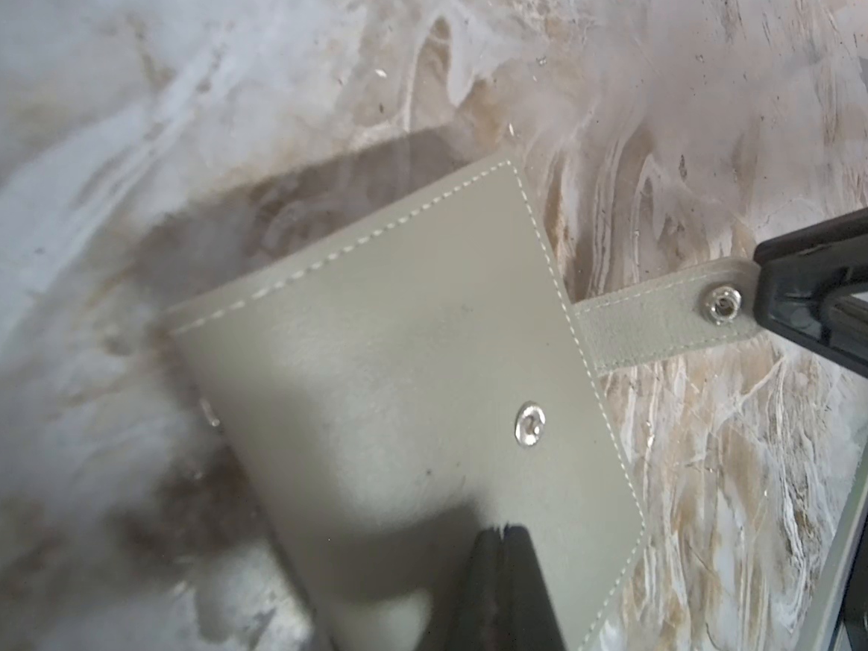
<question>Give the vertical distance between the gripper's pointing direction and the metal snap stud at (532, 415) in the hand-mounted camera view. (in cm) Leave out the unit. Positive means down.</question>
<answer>-1.4</answer>
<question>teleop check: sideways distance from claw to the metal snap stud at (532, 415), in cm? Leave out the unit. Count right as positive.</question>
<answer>0.8</answer>
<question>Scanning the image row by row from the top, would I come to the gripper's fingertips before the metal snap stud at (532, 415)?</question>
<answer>no</answer>
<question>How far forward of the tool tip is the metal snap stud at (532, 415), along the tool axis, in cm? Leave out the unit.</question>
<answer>2.3</answer>
